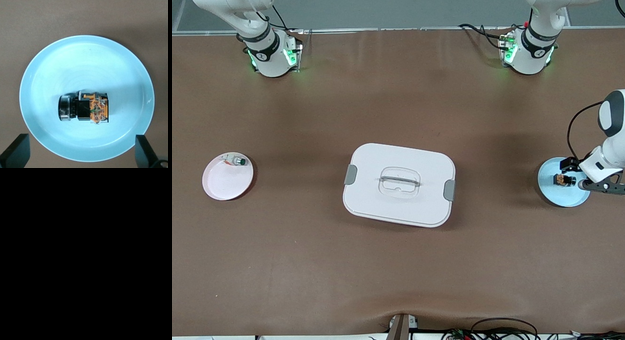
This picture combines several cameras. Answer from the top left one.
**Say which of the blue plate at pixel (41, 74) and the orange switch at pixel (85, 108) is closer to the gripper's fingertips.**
the orange switch

